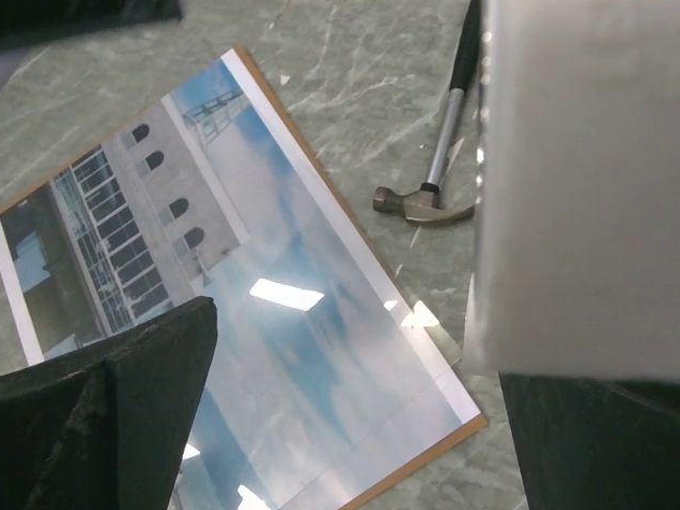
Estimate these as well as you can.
pixel (x=29, y=362) ↔ pixel (x=199, y=163) distance (centimeters): 23
pixel (x=201, y=487) distance from pixel (x=212, y=281) (centimeters): 15
pixel (x=438, y=464)/pixel (x=29, y=362) closer to camera: pixel (x=438, y=464)
pixel (x=199, y=163) vs pixel (x=201, y=487) nearer: pixel (x=201, y=487)
